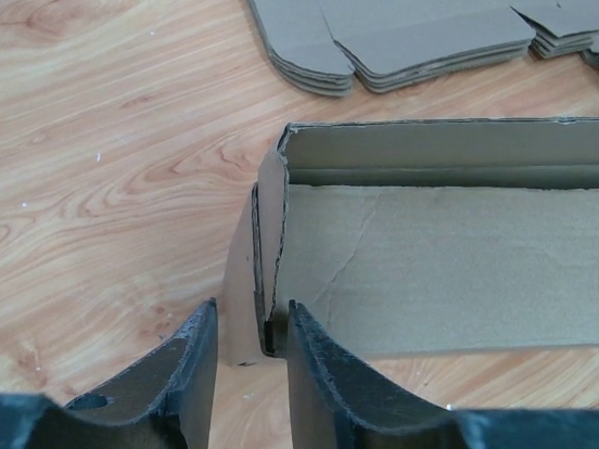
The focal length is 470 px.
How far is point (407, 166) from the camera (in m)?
0.162
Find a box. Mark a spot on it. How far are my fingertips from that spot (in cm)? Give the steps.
Where the fingertips would meet: pixel (252, 312), depth ≈ 14.9 cm
Box: pixel (457, 235), depth ≈ 16.8 cm
Forward = object depth - fingertip depth = 16.8 - 14.9 = 1.9 cm
Right of the fingertips ≈ 7.3 cm
Down from the fingertips ≈ -2.5 cm
Straight-line distance = √(forward² + right² + down²) = √(1.9² + 7.3² + (-2.5)²) = 7.9 cm
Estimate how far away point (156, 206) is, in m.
0.352
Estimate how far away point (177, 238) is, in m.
0.346
